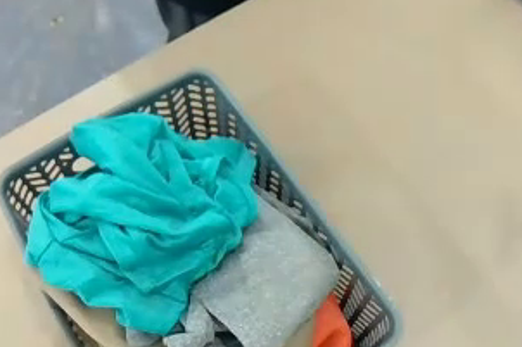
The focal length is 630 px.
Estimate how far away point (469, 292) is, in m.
0.563
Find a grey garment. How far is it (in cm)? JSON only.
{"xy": [272, 283], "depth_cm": 43.5}
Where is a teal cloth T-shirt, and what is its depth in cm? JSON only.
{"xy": [130, 232], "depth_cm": 39.5}
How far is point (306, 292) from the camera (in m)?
0.444
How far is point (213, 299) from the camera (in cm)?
42.0
